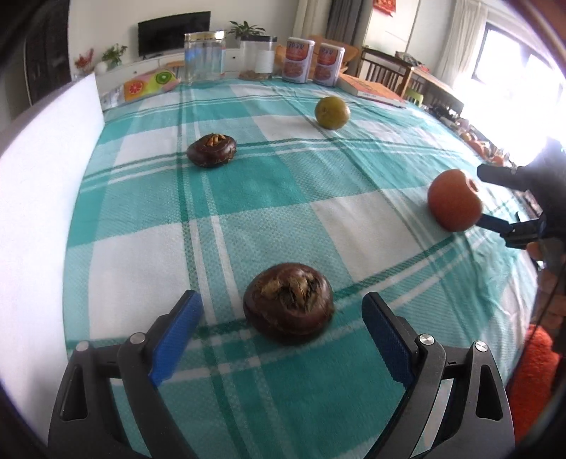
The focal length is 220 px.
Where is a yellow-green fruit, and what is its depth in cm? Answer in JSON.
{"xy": [331, 112], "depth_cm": 25.2}
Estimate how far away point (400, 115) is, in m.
0.43
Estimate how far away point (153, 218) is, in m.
0.14
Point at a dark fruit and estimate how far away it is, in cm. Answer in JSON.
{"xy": [287, 302], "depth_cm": 9.8}
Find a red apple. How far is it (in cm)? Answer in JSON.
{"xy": [455, 203], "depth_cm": 16.1}
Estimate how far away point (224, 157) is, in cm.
18.2
